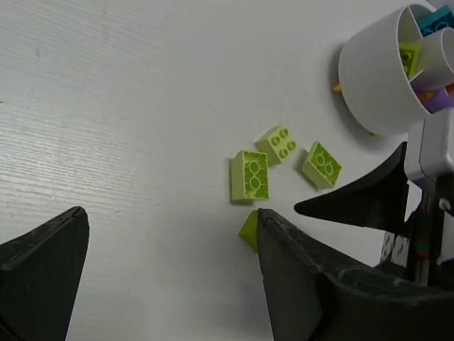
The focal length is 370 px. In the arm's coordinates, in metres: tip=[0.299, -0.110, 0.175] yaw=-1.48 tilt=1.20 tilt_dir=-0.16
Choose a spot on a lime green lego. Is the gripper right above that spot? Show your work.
Lime green lego: at (277, 143)
Where the gripper would land: (65, 238)
Gap right in the picture ≈ 0.200 m
Gap up in the picture ≈ 0.103 m
Picture right, in the arm's axes = (cos(yaw), sin(yaw)) = (cos(-1.48), sin(-1.48)) = (0.091, -0.996)
Picture up, in the arm's axes = (-sin(yaw), cos(yaw)) = (0.996, 0.091)
Move = gap right * picture right + gap up * picture up = 0.200 * (0.091, -0.996) + 0.103 * (0.996, 0.091) = (0.121, -0.190) m
Target = tip + move = (0.299, -0.110) + (0.121, -0.190) = (0.420, -0.300) m
Distance to move = sqrt(0.121^2 + (-0.190)^2) = 0.225 m
Lined up (within 0.02 m)? 0.225 >= 0.02, so no
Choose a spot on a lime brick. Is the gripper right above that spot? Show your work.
Lime brick: at (320, 166)
Where the gripper would land: (65, 238)
Gap right in the picture ≈ 0.268 m
Gap up in the picture ≈ 0.087 m
Picture right, in the arm's axes = (cos(yaw), sin(yaw)) = (cos(-1.48), sin(-1.48)) = (0.091, -0.996)
Picture up, in the arm's axes = (-sin(yaw), cos(yaw)) = (0.996, 0.091)
Move = gap right * picture right + gap up * picture up = 0.268 * (0.091, -0.996) + 0.087 * (0.996, 0.091) = (0.111, -0.259) m
Target = tip + move = (0.299, -0.110) + (0.111, -0.259) = (0.410, -0.369) m
Distance to move = sqrt(0.111^2 + (-0.259)^2) = 0.282 m
Lined up (within 0.02 m)? 0.282 >= 0.02, so no
